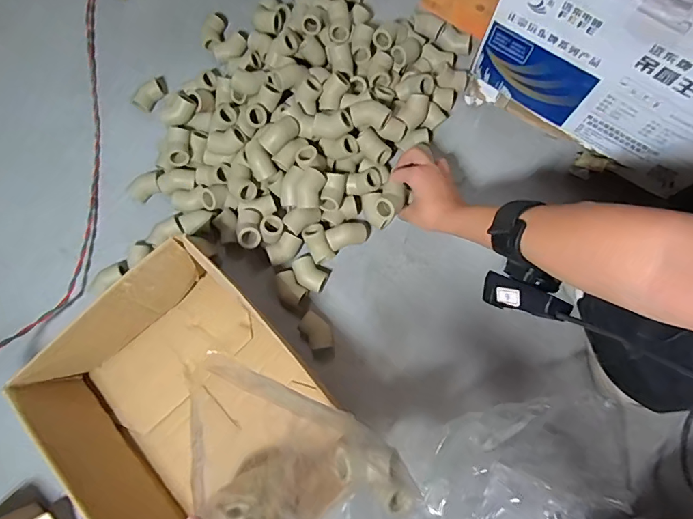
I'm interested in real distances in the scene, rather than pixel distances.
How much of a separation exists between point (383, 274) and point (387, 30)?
322mm

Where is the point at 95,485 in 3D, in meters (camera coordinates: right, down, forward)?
(-0.245, 0.221, 0.417)

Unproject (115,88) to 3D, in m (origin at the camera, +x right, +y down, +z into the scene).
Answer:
(-0.329, -0.243, 0.608)

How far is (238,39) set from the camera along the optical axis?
0.599m

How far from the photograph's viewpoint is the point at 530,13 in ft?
1.482

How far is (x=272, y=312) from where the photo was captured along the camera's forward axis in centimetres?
54.6

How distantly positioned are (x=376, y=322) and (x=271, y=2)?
468mm

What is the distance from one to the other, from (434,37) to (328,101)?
20.1 centimetres

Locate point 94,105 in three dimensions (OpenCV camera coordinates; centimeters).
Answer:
(-35.9, -21.9, 60.8)

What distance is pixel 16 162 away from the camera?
588 mm

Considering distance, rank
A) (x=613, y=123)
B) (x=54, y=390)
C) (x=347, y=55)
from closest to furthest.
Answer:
(x=54, y=390) < (x=613, y=123) < (x=347, y=55)

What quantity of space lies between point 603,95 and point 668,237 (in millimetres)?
288

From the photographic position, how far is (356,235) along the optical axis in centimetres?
54.6

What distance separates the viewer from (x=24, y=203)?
575 mm

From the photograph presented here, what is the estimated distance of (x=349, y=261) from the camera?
56.2 centimetres

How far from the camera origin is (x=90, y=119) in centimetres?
60.5

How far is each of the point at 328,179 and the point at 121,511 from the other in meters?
0.412

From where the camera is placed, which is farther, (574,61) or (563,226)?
(574,61)

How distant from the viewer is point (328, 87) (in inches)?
21.48

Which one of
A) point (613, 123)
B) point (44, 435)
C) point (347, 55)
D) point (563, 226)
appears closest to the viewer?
point (563, 226)

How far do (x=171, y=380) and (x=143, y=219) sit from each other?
0.712 feet

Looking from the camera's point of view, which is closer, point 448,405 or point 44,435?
point 44,435

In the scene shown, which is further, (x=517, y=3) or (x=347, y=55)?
(x=347, y=55)
